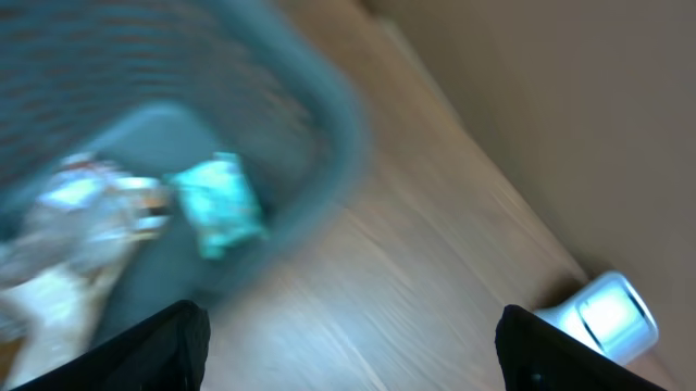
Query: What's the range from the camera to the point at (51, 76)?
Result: Around 32.9 cm
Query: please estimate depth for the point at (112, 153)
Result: Around 42.9 cm
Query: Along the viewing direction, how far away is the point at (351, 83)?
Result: Around 58.4 cm
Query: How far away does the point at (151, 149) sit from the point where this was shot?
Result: Around 44.2 cm
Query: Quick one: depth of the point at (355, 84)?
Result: Around 58.5 cm
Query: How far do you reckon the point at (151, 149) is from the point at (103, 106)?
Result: Around 6.8 cm
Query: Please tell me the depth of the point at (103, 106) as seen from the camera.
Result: Around 40.2 cm
